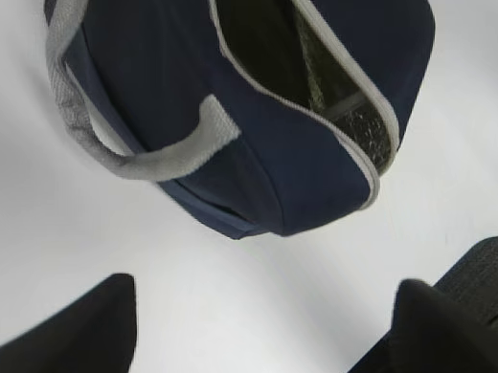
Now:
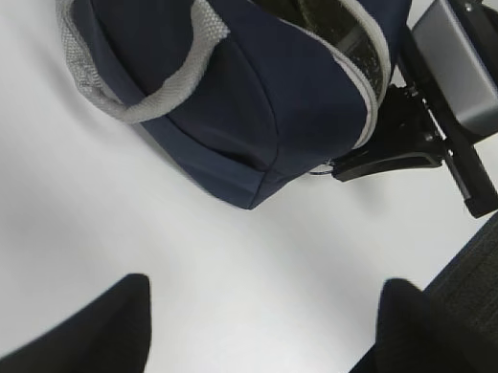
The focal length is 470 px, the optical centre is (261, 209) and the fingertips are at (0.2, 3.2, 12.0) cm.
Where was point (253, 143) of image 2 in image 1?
[256, 216]
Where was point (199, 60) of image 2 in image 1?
[206, 151]
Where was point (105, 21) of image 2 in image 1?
[101, 64]
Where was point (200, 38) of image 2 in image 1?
[209, 135]
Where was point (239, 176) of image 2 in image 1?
[231, 220]
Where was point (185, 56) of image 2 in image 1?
[189, 132]
